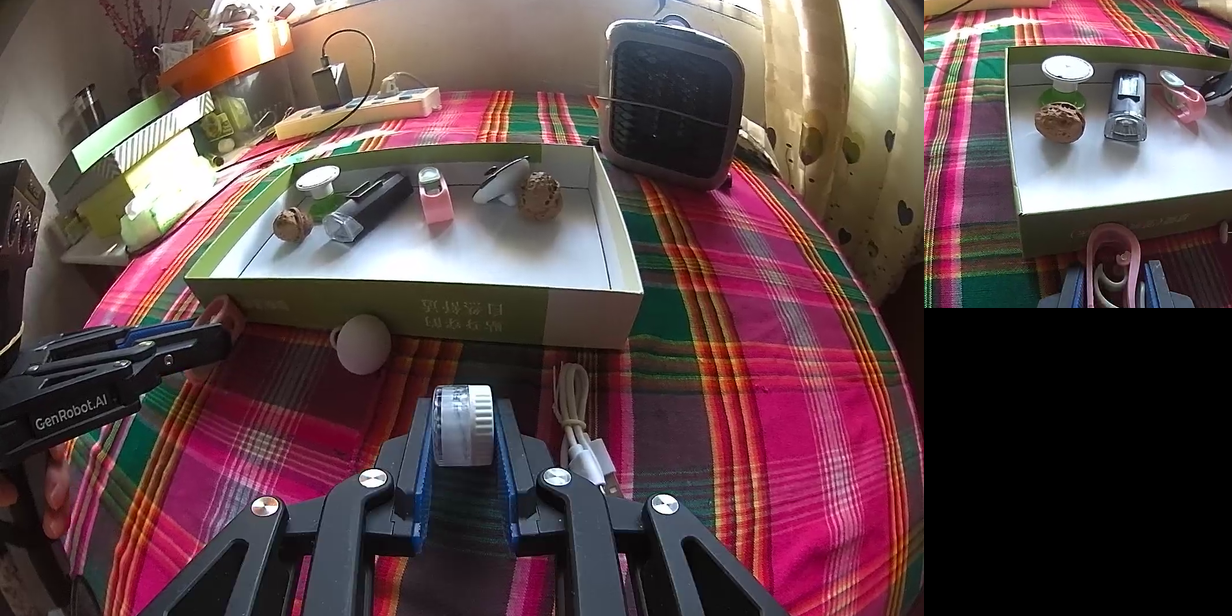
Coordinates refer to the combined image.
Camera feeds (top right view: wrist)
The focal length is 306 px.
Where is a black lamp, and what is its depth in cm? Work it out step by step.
Pixel: (1125, 102)
Edges: (1110, 104), (1145, 108)
Size in the image = √((1145 - 1110)² + (108 - 104)²) = 35 px
Physical size ≈ 2.4 cm
Distance from the camera = focal length × physical size / size in the image = 306 × 2.4 / 35 = 21.0 cm
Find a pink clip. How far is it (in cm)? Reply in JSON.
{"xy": [1134, 254], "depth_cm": 12.1}
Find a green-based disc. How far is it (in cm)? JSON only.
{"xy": [1065, 79], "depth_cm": 18.1}
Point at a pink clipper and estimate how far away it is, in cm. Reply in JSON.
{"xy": [1182, 99], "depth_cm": 21.8}
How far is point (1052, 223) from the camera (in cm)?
12.0
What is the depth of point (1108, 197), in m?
0.170
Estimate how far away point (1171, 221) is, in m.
0.146
